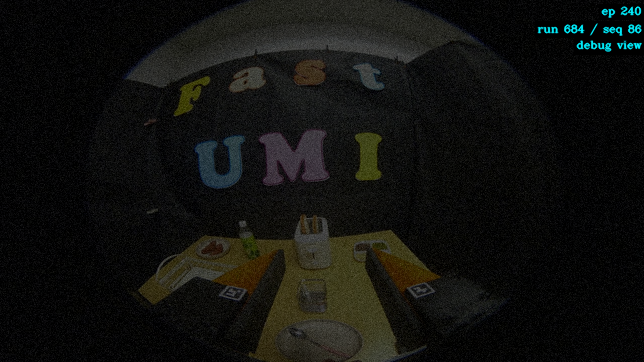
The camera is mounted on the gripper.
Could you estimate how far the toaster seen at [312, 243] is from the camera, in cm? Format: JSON {"value_cm": 52.4}
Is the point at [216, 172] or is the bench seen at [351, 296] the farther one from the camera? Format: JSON {"value": "point at [216, 172]"}
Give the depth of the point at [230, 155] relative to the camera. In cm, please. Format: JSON {"value_cm": 74.8}
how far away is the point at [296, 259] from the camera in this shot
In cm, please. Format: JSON {"value_cm": 63.5}
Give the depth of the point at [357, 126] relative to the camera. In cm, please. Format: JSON {"value_cm": 84.3}
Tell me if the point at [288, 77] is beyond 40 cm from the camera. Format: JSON {"value": true}
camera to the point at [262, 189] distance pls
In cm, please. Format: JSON {"value_cm": 81.0}
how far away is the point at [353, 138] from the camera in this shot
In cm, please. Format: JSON {"value_cm": 85.0}
